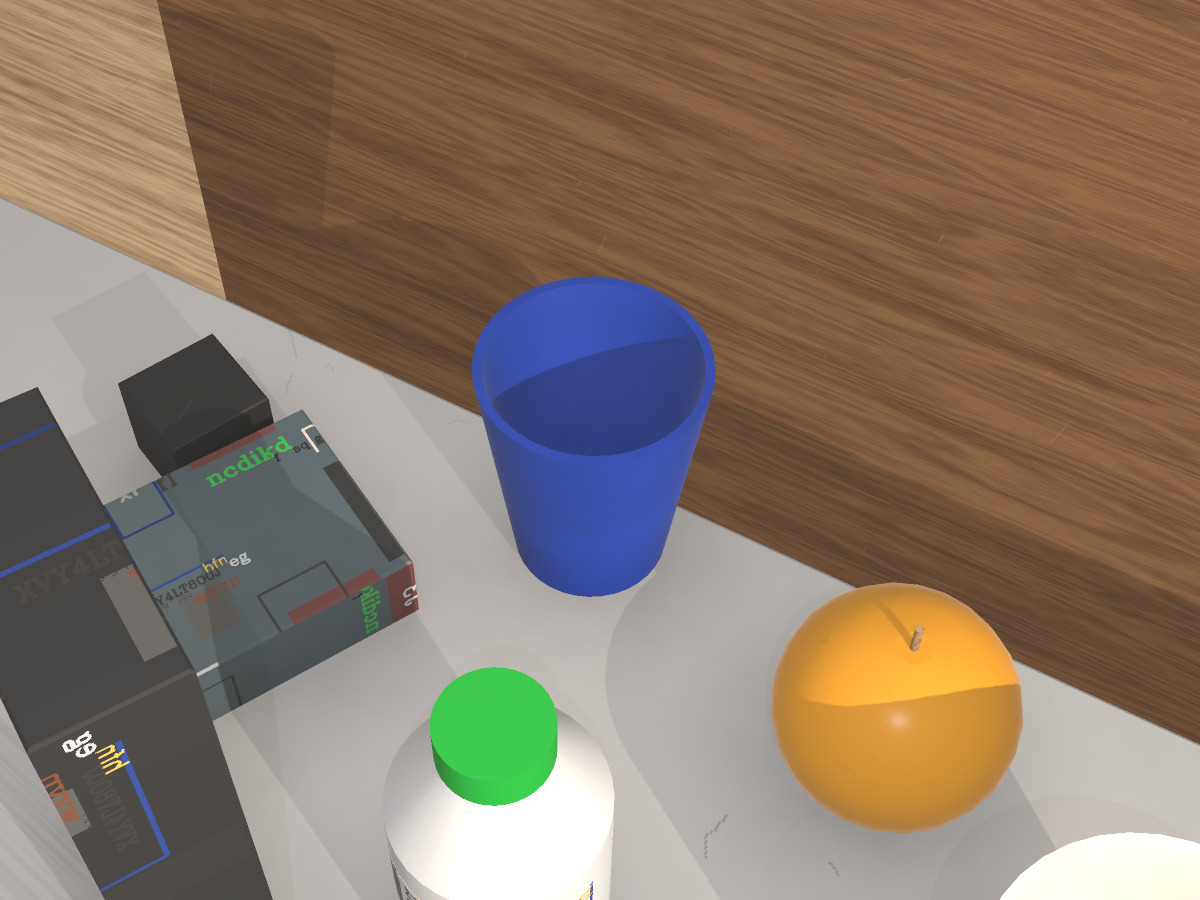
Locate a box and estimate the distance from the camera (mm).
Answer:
(265, 560), 553 mm

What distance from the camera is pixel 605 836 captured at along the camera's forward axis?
17.03 inches

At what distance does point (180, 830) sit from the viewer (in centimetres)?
39.4

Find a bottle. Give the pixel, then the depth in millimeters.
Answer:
[499,798], 406 millimeters

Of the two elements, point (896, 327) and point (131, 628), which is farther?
point (896, 327)

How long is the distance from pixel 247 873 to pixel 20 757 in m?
0.15

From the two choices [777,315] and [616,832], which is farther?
[777,315]

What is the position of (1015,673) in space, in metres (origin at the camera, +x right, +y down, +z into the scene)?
(0.122, 0.066, 0.508)

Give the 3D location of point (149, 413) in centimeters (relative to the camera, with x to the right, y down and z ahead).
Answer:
(-15.0, -1.2, 57.9)

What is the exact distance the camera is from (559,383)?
574mm

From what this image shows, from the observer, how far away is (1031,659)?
983mm

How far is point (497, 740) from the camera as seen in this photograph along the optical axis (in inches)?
15.92

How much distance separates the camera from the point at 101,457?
2.012 feet

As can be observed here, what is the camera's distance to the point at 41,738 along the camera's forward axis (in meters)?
0.34

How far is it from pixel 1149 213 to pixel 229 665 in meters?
0.42

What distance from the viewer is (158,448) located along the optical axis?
0.59 m

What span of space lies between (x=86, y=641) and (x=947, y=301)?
542mm

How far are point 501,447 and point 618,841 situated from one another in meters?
0.12

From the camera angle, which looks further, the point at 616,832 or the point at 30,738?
the point at 616,832
